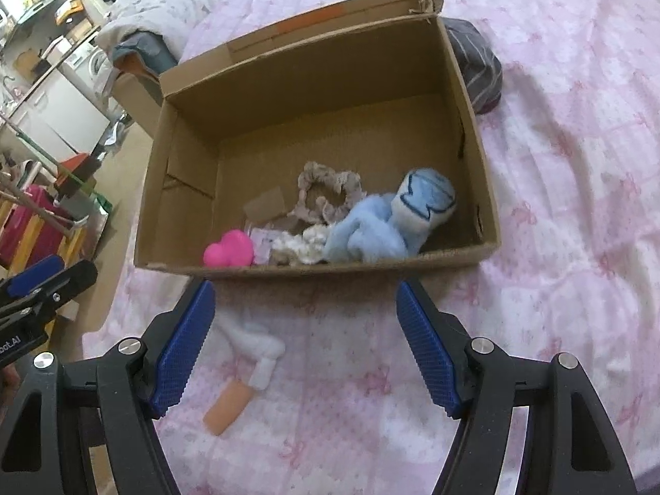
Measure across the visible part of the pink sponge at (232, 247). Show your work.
Actual size ≈ 4.8 cm
Edges: (205, 249), (253, 247)
Apparent size = √((253 − 205)² + (249 − 247)²) = 48 px
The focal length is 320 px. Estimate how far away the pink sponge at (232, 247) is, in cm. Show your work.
Depth = focal length × actual size ÷ apparent size = 320 × 4.8 ÷ 48 = 32.0 cm
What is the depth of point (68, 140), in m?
2.034
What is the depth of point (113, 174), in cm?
181.6
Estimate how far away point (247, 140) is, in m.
0.374
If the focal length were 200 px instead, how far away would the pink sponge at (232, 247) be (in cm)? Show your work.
Depth = focal length × actual size ÷ apparent size = 200 × 4.8 ÷ 48 = 20.0 cm
